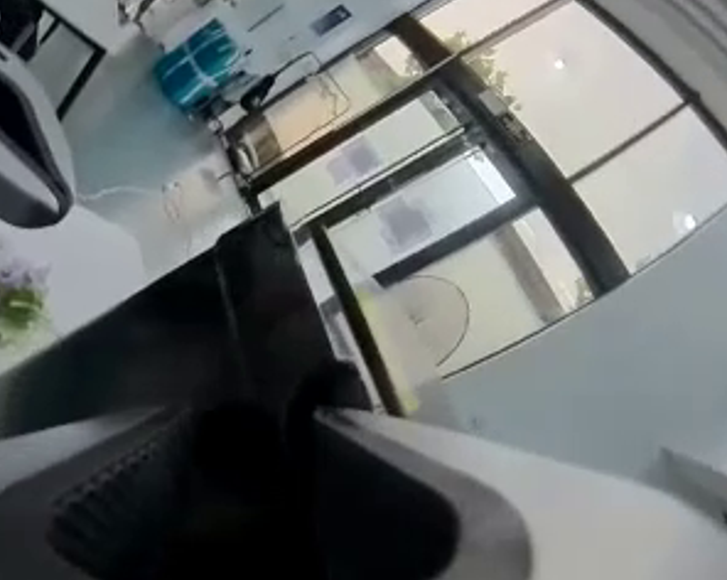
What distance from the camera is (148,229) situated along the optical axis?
202.5 centimetres

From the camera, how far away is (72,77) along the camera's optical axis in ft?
5.463

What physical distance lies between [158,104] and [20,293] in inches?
134.31

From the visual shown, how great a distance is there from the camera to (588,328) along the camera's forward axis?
2.778 metres

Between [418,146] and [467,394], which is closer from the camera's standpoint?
[467,394]

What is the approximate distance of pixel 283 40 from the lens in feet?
12.177

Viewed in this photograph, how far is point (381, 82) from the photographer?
3.658m

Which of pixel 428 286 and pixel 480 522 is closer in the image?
pixel 480 522

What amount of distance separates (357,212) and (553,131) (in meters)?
1.986

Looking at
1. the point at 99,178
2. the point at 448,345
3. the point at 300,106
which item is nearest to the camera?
the point at 99,178

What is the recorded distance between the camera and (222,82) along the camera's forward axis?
10.859ft

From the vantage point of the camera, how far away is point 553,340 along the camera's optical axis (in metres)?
2.838

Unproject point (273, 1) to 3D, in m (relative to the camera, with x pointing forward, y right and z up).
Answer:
(3.752, -0.965, 3.667)

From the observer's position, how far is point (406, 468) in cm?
8.9

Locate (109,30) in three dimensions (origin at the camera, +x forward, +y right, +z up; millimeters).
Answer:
(1041, -999, 1061)

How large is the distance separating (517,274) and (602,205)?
3.126ft

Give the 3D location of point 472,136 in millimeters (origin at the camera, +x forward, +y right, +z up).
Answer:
(3334, 1072, 1390)

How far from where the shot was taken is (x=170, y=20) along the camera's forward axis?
11.839 feet

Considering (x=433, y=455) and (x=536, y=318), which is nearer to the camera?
(x=433, y=455)

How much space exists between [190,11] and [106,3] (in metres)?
3.552

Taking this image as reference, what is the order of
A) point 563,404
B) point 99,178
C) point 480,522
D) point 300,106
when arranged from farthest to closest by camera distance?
1. point 300,106
2. point 563,404
3. point 99,178
4. point 480,522

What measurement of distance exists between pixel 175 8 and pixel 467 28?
374.5cm

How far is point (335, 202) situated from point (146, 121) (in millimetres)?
1940
